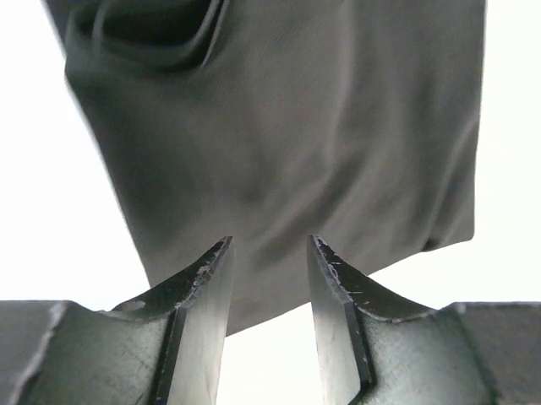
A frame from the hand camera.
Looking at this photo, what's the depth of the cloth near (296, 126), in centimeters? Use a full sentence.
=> The range from the camera to the cloth near (296, 126) is 17 cm.
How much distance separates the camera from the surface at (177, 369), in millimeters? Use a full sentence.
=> From the viewpoint of this photo, the surface at (177, 369) is 64 mm away.
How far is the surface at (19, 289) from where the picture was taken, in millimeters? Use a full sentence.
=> From the viewpoint of this photo, the surface at (19, 289) is 150 mm away.
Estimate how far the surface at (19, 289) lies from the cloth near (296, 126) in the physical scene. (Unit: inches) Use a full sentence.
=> Taking depth into account, the cloth near (296, 126) and the surface at (19, 289) are 6 in apart.
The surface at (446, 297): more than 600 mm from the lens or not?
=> No
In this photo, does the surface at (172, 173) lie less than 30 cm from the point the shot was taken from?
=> Yes
